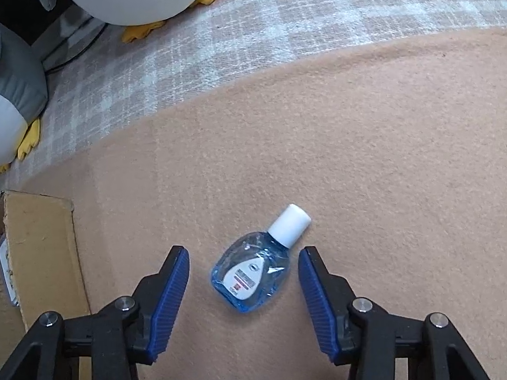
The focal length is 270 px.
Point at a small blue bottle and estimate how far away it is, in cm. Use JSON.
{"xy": [249, 273], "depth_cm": 11.6}
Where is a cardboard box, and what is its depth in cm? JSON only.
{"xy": [36, 223], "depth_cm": 15.0}
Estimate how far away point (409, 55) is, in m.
0.12
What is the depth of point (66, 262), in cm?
16.5
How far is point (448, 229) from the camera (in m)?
0.10
